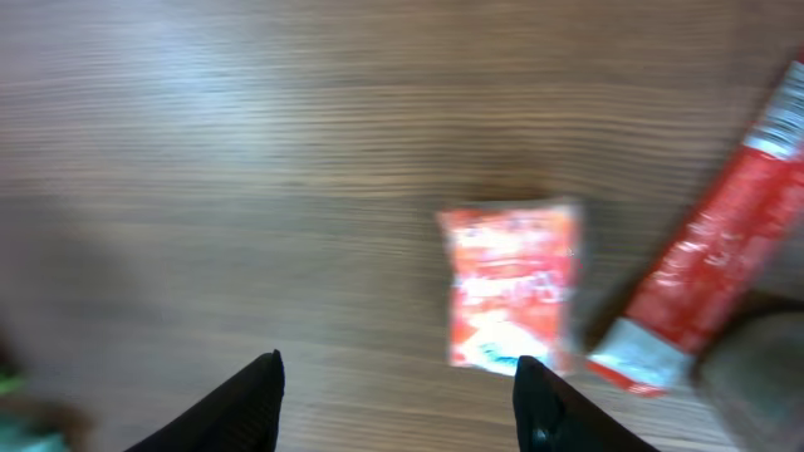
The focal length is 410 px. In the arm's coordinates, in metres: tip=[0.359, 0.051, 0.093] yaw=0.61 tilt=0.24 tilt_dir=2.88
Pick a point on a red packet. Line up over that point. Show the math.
Red packet: at (687, 293)
Spot straight below the gripper: (434, 245)
Offset right in the image ≈ 0.112 m
Offset up in the image ≈ -0.013 m
Image right, in the arm's axes = (cos(yaw), sin(yaw)) = (cos(0.61), sin(0.61)) = (0.820, 0.573)
Image up, in the arm's axes = (-sin(yaw), cos(yaw)) = (-0.573, 0.820)
Move = offset right × image right + offset up × image up = 0.112 × (0.820, 0.573) + (-0.013) × (-0.573, 0.820) = (0.099, 0.054) m
Goal = tip + move = (0.359, 0.051) + (0.099, 0.054) = (0.458, 0.105) m
Length of the move = √(0.099² + 0.054²) = 0.113 m
Lined up before moving (within 0.02 m)? 0.113 ≥ 0.02, so no
